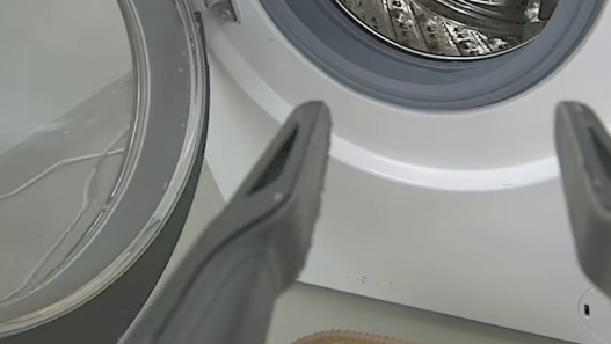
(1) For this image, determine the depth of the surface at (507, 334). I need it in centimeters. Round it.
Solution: 66cm
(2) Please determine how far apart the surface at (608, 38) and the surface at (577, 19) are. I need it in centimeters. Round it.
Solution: 3cm
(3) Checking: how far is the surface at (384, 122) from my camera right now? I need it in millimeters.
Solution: 566mm
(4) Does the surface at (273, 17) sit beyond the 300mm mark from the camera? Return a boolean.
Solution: True
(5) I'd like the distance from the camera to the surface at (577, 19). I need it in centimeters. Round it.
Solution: 39cm
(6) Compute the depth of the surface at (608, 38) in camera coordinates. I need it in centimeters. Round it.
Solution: 39cm
